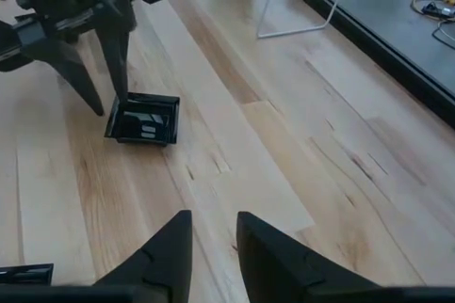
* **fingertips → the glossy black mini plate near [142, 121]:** 201mm
